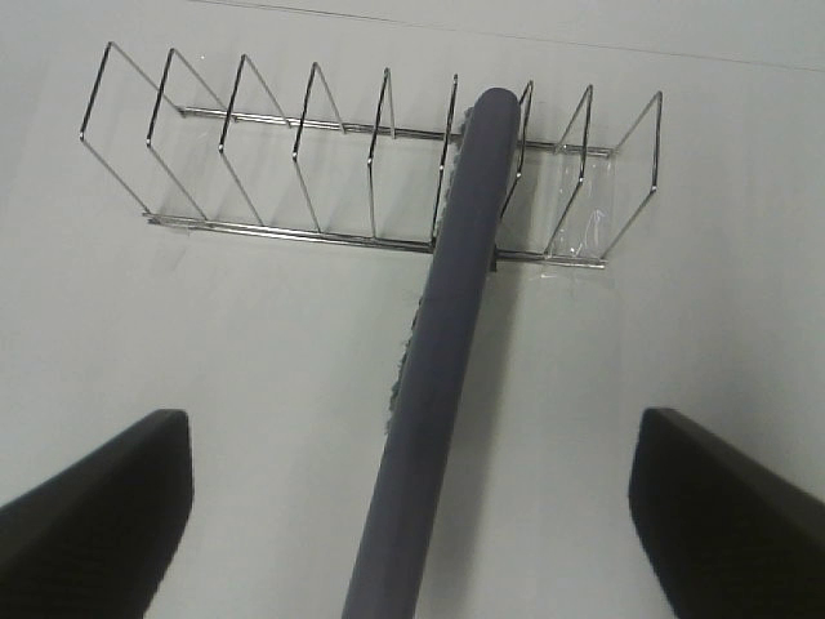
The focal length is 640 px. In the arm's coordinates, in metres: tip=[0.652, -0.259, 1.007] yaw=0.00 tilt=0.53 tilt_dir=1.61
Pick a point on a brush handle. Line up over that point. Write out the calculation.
Brush handle: at (384, 583)
Spot straight below the gripper: (413, 421)
Gap right in the picture ≈ -0.011 m
Gap up in the picture ≈ -0.061 m
Picture right, in the arm's axes = (cos(yaw), sin(yaw)) = (cos(0.00), sin(0.00)) = (1.000, 0.000)
Picture up, in the arm's axes = (-sin(yaw), cos(yaw)) = (0.000, 1.000)
Move = gap right · picture right + gap up · picture up = -0.011 · (1.000, 0.000) + (-0.061) · (0.000, 1.000) = (-0.011, -0.061) m
New position = tip + move = (0.652, -0.259) + (-0.011, -0.061) = (0.641, -0.320) m
Distance to move = √((-0.011)² + (-0.061)²) = 0.062 m
Lined up before moving (within 0.02 m)? 0.062 ≥ 0.02, so no
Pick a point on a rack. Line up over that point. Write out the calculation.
Rack: at (585, 161)
Spot straight below the gripper: (413, 421)
Gap right in the picture ≈ 0.116 m
Gap up in the picture ≈ 0.166 m
Picture right, in the arm's axes = (cos(yaw), sin(yaw)) = (cos(0.00), sin(0.00)) = (1.000, 0.000)
Picture up, in the arm's axes = (-sin(yaw), cos(yaw)) = (0.000, 1.000)
Move = gap right · picture right + gap up · picture up = 0.116 · (1.000, 0.000) + 0.166 · (0.000, 1.000) = (0.116, 0.166) m
New position = tip + move = (0.652, -0.259) + (0.116, 0.166) = (0.768, -0.093) m
Distance to move = √(0.116² + 0.166²) = 0.203 m
Lined up before moving (within 0.02 m)? 0.203 ≥ 0.02, so no
